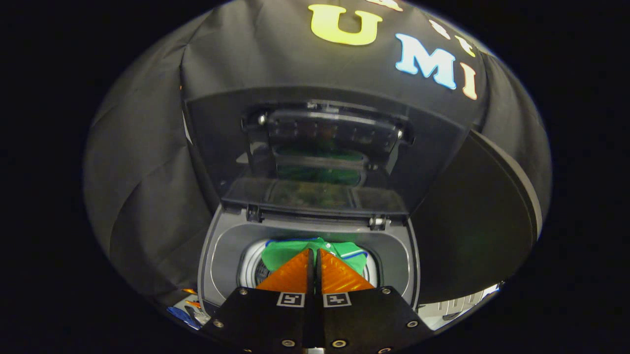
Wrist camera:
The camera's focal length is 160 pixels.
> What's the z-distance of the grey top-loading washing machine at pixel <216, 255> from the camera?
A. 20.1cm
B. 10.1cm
A. 20.1cm
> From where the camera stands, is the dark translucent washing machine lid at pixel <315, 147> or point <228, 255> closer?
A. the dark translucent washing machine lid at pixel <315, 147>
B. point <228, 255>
A. the dark translucent washing machine lid at pixel <315, 147>
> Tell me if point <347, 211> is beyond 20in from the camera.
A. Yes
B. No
B. No
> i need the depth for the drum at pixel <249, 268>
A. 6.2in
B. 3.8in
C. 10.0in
C. 10.0in
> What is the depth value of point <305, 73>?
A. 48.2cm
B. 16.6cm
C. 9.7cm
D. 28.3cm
A. 48.2cm
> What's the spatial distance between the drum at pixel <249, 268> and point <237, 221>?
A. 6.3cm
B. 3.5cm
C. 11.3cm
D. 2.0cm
C. 11.3cm
